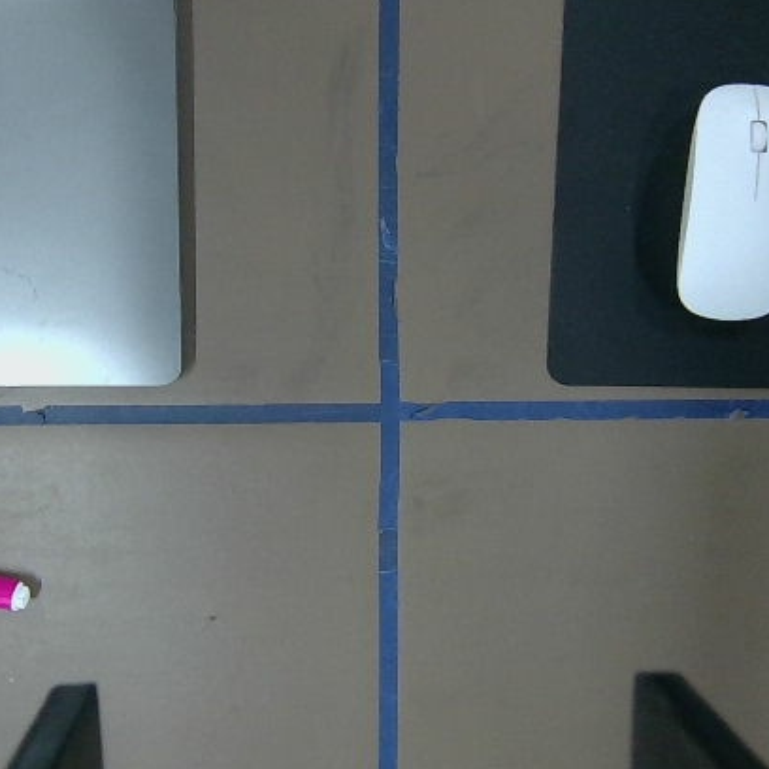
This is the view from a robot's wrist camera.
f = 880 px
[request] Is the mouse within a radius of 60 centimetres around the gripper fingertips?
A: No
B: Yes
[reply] B
